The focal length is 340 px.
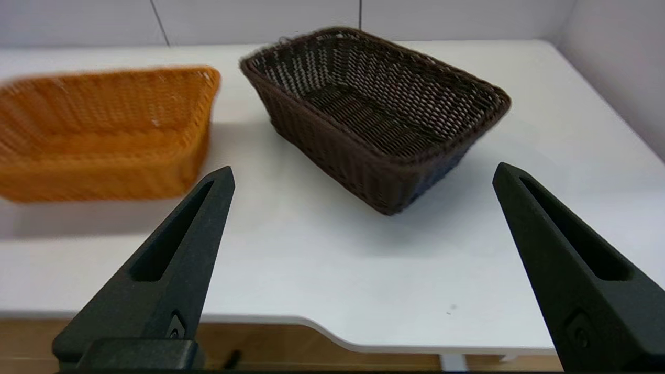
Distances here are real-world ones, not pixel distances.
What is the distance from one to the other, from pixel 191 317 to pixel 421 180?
0.251 metres

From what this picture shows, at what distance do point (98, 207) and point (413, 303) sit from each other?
34.3 cm

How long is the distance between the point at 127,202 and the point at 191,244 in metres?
0.342

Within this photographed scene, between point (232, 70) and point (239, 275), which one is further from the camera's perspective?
point (232, 70)

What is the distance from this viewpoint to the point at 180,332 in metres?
0.079

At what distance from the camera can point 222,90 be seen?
0.549 metres

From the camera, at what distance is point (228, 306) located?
10.89 inches

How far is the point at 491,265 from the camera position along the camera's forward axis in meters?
0.297

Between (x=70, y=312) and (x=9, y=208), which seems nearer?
(x=70, y=312)

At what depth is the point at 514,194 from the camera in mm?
109

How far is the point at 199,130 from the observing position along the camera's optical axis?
36.0cm

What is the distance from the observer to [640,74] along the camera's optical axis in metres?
0.469

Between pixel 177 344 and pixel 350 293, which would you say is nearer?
pixel 177 344

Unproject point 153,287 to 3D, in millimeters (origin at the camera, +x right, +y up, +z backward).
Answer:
(-39, -22, -73)

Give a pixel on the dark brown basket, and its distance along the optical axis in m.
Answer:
[376,113], 0.462 m

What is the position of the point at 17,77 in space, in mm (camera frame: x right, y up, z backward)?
(-567, 198, -608)

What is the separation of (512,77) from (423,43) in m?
0.191

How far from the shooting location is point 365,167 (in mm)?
304
